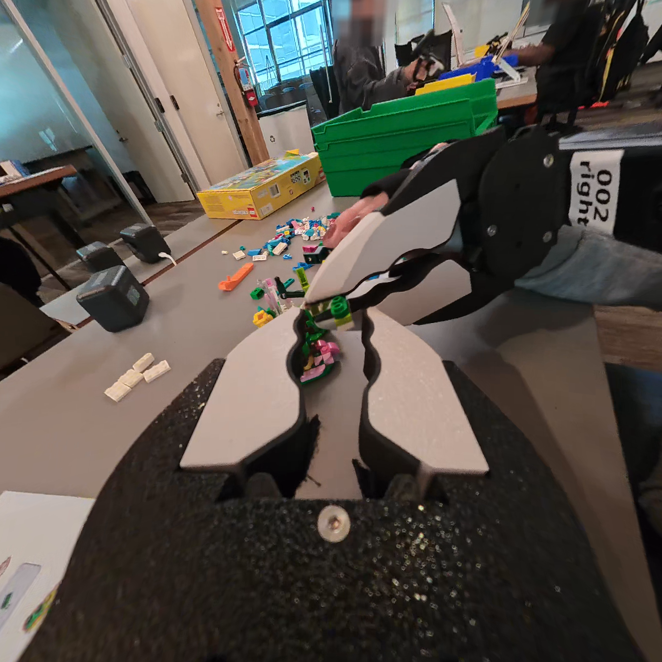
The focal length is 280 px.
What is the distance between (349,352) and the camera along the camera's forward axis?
0.837 feet

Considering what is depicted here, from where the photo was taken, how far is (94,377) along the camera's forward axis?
30.5 centimetres

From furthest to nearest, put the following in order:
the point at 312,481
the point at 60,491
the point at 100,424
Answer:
the point at 100,424, the point at 60,491, the point at 312,481

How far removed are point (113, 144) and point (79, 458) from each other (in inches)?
212.64

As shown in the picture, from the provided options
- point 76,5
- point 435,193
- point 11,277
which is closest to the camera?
point 435,193

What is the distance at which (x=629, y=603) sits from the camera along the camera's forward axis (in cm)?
11.6

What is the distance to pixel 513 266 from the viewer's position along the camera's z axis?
16.2 centimetres

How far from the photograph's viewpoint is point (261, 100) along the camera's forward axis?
4626mm

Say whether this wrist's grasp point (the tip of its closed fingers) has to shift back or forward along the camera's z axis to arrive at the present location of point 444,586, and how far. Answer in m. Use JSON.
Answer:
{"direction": "back", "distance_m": 0.101}

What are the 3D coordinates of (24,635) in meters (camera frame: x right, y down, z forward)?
(-0.163, 0.162, 0.148)

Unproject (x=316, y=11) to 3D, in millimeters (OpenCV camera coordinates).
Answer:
(-222, -4959, 4316)

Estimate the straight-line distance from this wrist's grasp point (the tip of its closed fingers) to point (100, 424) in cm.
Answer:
25.4

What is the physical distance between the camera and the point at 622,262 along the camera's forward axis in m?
0.207

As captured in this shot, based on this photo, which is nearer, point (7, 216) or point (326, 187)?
point (326, 187)

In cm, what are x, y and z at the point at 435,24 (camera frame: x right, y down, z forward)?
(176.4, -516.9, 468.1)

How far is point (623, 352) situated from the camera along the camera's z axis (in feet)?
3.171

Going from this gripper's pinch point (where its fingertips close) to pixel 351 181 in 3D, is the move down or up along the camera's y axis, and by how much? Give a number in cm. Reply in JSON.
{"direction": "up", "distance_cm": 29.2}

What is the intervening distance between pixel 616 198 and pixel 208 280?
444mm

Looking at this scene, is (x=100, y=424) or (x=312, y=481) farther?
(x=100, y=424)

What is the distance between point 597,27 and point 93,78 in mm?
5167

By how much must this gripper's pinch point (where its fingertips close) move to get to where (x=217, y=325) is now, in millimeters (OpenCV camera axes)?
(-137, 3, 189)

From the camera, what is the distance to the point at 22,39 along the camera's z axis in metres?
2.518

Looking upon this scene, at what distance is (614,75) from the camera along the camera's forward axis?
219.1cm

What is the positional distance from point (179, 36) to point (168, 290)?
17.090 ft

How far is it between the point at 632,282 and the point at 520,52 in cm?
290.4

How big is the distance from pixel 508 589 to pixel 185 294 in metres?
0.449
